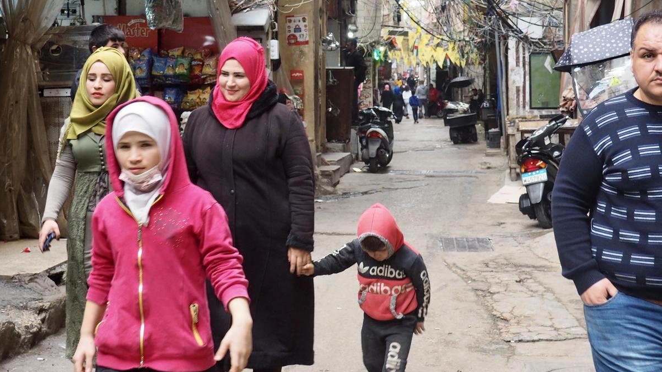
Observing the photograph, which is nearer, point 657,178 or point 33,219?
point 657,178

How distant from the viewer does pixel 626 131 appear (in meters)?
2.71

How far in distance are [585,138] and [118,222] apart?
1.57m

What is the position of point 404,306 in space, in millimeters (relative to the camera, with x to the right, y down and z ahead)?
(350, 579, 4008)

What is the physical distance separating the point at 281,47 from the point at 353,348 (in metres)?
9.87

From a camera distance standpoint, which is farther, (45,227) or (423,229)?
(423,229)

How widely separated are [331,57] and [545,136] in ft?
44.8

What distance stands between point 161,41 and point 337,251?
7119 mm

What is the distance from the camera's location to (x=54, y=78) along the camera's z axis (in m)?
8.07

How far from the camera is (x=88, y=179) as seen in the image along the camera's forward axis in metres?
4.11

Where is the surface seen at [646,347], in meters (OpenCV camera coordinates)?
(1.01, 0.52, 2.68)

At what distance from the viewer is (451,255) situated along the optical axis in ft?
28.4

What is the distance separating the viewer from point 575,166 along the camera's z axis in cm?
282

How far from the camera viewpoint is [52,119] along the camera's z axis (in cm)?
773

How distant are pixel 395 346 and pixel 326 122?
1509 centimetres

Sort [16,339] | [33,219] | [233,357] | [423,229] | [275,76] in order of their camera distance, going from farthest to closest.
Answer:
[275,76] > [423,229] > [33,219] > [16,339] > [233,357]

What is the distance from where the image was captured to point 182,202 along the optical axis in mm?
2744

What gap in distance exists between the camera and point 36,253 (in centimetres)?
672

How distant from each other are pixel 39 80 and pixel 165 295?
223 inches

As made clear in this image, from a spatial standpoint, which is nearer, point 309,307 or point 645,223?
point 645,223

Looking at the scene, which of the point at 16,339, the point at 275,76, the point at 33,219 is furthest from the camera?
the point at 275,76

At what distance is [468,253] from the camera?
28.8 feet

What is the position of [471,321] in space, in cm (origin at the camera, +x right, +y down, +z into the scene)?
(103, 100, 614)
